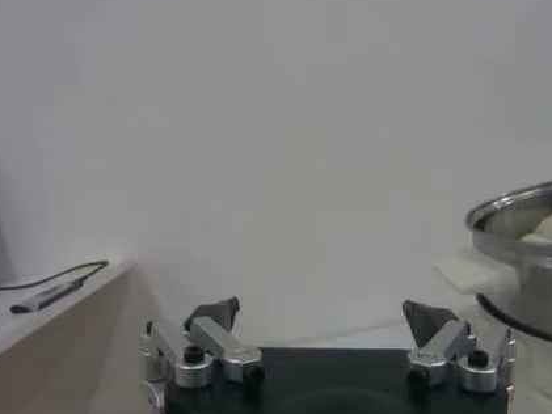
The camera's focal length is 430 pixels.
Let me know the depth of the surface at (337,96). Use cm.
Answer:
The depth is 68.5 cm.
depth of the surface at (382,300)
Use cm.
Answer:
Close to 71.8 cm.
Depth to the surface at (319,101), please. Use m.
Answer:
Roughly 0.689 m from the viewpoint.
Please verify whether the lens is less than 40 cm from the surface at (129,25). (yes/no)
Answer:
No
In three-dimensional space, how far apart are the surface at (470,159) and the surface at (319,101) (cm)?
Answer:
The distance is about 26.0 cm.
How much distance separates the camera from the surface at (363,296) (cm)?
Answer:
72.1 cm from the camera.
